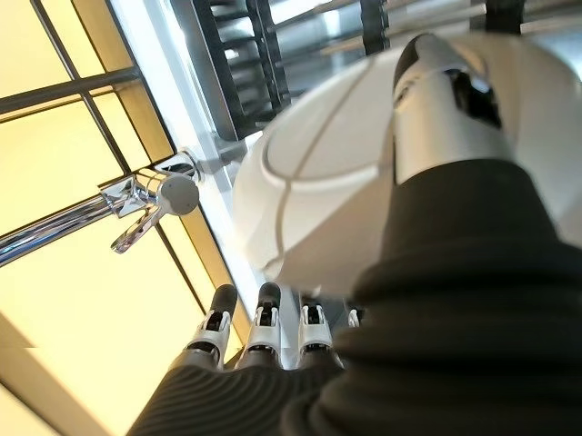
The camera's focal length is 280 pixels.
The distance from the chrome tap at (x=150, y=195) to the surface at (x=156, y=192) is 0.9 cm.
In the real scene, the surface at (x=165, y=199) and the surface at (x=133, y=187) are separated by 3.3 cm, point to point.
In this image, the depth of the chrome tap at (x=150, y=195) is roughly 28.5 cm.
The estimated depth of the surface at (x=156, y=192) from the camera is 28.2 cm.
